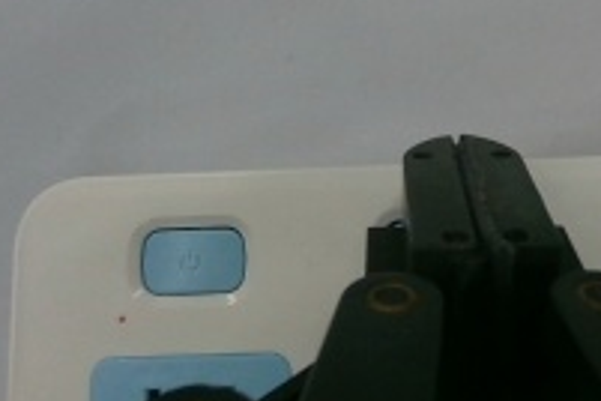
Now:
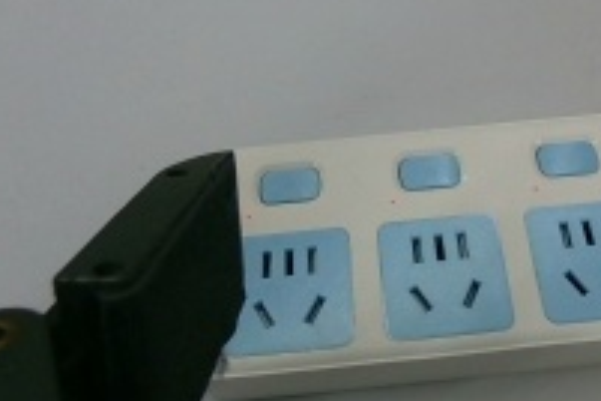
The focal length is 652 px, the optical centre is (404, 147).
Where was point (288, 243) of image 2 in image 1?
[187, 377]
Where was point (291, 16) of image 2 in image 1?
out of view
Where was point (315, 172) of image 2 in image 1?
[238, 237]
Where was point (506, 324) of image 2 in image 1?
out of view
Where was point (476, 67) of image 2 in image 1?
out of view
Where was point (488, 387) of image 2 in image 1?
out of view
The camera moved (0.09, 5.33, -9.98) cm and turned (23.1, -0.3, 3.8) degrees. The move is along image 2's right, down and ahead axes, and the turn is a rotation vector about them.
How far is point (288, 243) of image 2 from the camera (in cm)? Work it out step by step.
Match in image 1: (187, 377)
Lens distortion: small
With the camera's turn undone = (187, 377) rotated by (-23.1, 0.3, -3.8) degrees = (160, 764)
Parallax in y = 764 − 243 = 521 px
Pixels from centre = 764 − 147 = 617 px
Depth = (focal length × move down − pixels from centre × move ahead) ÷ parallax = (652 × 5.33 − 617 × (-9.98)) ÷ 521 = (3475.16 − (-6157.66)) ÷ 521 = 9632.82 ÷ 521 = 18.5 cm
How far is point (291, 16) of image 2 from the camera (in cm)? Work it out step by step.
Match in image 1: out of view, so can't triangulate
Depth ≈ 27.4 cm
